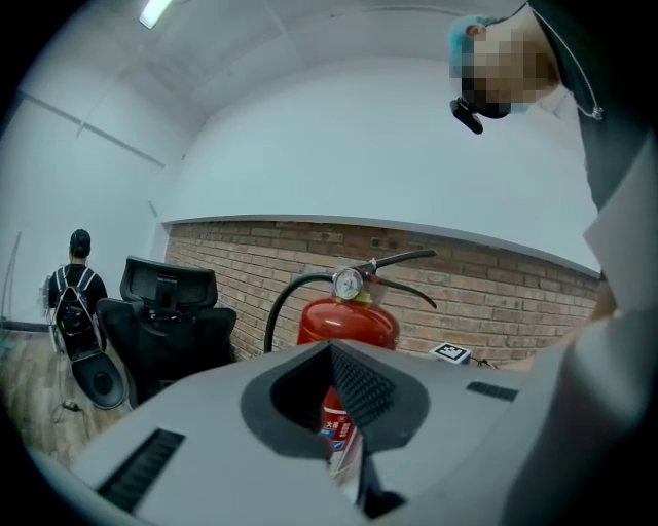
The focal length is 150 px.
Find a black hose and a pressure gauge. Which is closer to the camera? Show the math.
Black hose: pixel (302, 279), depth ≈ 23.7 cm
Pressure gauge: pixel (348, 284), depth ≈ 18.0 cm
Comparison: 18.0 < 23.7
Closer to the camera: pressure gauge
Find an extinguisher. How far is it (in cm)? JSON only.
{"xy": [353, 314], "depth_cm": 16.2}
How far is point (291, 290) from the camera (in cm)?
24.3
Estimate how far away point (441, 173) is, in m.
0.486
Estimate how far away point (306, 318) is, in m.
0.177
